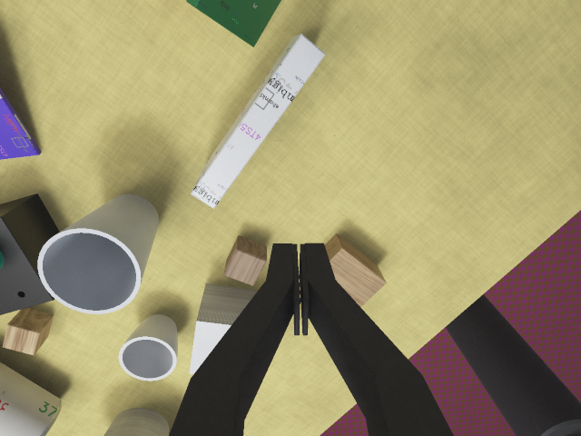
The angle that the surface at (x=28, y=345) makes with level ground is 0°.
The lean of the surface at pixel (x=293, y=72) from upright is 90°.
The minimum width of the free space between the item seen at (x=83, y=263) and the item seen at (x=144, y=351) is 7 cm.
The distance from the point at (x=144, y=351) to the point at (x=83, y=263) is 13 cm.
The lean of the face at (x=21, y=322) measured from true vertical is 1°.
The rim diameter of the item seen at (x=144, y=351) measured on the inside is 4 cm.
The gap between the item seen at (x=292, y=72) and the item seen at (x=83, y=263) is 5 cm.
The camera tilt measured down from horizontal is 67°.
